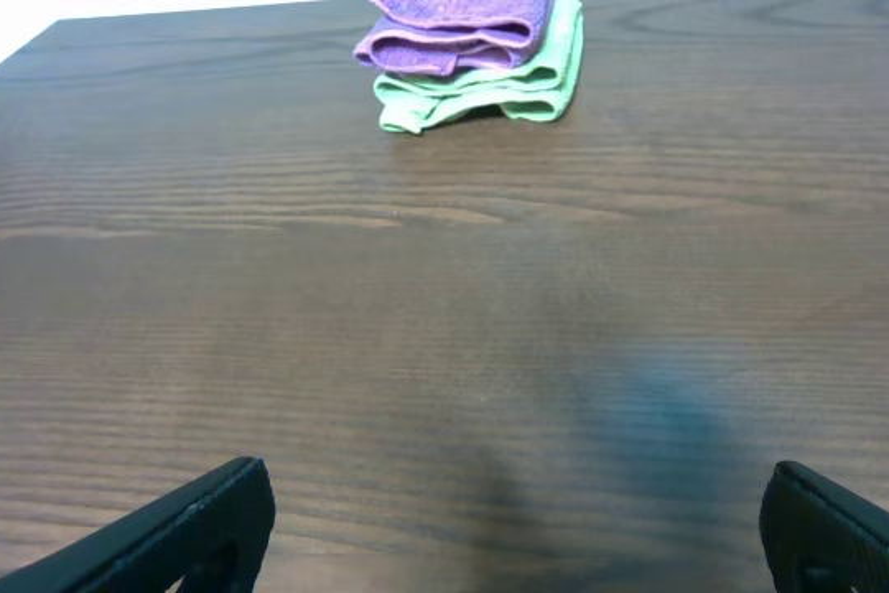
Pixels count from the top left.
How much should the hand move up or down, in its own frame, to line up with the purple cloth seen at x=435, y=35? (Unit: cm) Up by 7.3 cm
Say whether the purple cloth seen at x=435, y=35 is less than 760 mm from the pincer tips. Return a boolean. True
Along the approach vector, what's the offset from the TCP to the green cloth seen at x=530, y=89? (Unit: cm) 31.5 cm
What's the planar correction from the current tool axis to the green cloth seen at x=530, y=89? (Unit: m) Right by 0.014 m; up by 0.039 m
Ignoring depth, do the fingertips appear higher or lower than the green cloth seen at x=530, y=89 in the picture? Lower
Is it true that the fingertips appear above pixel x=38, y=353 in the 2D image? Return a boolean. False
